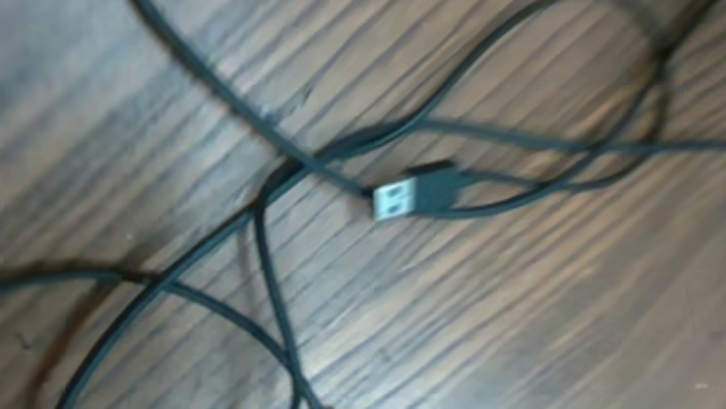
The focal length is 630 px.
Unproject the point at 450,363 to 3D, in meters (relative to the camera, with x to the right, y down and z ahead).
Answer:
(0.033, 0.060, 0.232)

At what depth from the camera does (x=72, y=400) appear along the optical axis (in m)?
0.183

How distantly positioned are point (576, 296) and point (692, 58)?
0.368 ft

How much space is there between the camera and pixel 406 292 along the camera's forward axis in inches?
8.80

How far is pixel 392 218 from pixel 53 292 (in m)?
0.109

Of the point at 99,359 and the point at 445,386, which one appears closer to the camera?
the point at 99,359

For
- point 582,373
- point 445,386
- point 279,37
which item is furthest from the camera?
point 582,373

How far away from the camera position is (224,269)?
7.88 inches

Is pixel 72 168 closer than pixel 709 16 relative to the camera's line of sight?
Yes

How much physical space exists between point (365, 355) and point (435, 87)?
9.8cm

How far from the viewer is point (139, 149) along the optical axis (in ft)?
0.622

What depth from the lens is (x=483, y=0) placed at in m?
0.227

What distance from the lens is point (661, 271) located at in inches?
10.50

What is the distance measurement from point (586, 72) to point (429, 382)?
5.27 inches

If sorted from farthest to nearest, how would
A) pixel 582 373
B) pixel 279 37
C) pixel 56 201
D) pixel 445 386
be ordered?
1. pixel 582 373
2. pixel 445 386
3. pixel 279 37
4. pixel 56 201

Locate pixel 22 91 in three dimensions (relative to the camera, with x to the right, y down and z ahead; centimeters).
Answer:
(-9.5, -3.1, 17.8)

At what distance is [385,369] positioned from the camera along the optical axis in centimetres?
22.2

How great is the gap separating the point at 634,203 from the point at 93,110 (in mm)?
206

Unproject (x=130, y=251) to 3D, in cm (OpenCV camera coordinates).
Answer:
(-7.0, 1.4, 19.0)

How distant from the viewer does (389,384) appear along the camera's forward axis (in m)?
0.223

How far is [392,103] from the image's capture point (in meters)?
0.217

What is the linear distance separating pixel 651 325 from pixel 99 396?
0.724ft

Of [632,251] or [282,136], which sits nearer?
[282,136]
